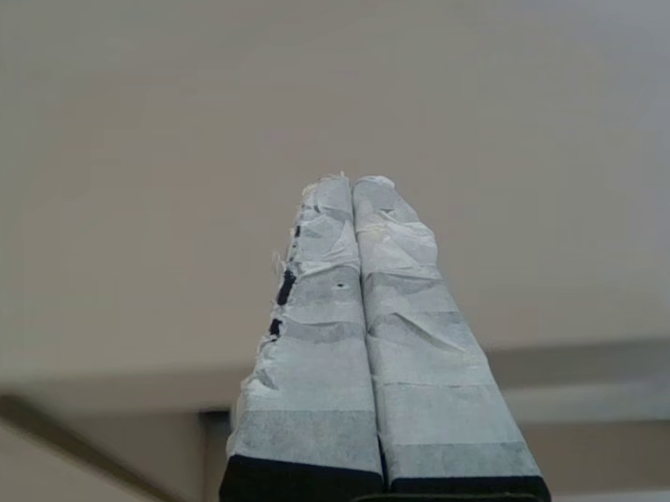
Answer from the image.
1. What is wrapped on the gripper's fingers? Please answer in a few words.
Pale, wrinkled tape
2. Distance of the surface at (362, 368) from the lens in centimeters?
9.0 centimetres
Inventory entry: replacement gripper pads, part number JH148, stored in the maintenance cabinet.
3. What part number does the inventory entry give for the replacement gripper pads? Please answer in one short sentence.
The part number is JH148.
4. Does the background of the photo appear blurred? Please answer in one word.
Yes
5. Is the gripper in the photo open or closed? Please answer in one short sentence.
The gripper is closed.
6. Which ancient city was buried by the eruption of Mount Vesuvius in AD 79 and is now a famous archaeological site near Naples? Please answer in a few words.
The city of Pompeii
